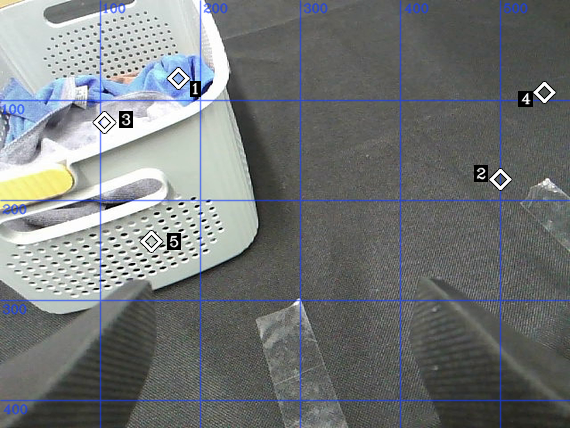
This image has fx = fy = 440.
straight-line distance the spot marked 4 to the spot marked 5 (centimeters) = 49
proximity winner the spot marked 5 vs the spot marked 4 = spot marked 5
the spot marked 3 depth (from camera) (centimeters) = 47
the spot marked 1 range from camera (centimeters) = 51
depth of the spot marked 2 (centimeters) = 46
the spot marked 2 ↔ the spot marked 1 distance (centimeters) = 37
